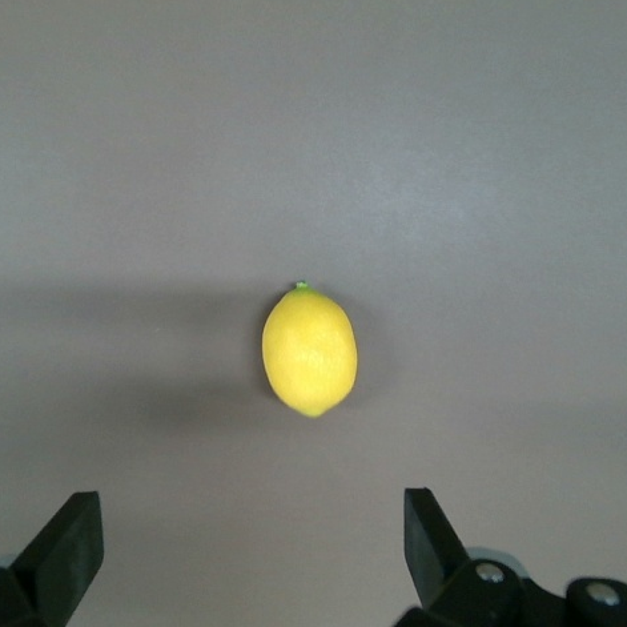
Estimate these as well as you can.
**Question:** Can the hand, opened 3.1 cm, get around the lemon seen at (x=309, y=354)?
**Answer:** No

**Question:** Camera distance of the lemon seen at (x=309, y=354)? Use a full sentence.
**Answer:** Relative to the camera, the lemon seen at (x=309, y=354) sits at a depth of 34.5 cm.

